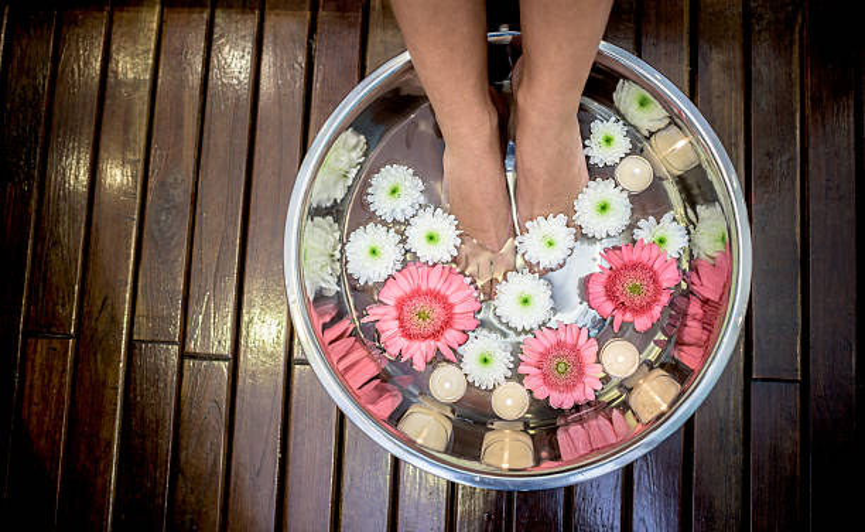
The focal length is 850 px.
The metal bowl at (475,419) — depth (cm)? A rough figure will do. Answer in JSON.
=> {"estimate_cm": 80}
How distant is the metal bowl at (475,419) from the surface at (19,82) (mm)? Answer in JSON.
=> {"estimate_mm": 586}
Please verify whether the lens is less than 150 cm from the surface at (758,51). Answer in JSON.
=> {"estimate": true}
